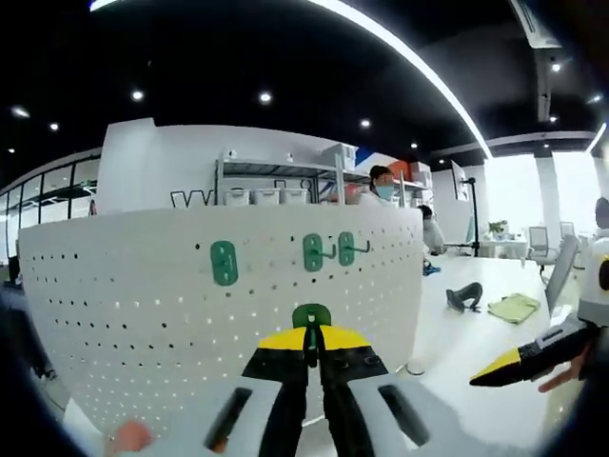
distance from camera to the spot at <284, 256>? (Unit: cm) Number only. 21.9
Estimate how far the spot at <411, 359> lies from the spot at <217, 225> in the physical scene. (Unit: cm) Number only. 52.1
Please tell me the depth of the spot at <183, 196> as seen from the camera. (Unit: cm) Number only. 209.8
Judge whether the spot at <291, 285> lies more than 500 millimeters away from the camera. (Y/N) N
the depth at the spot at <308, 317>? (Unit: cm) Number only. 12.1
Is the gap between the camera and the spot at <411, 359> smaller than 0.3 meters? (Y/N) N
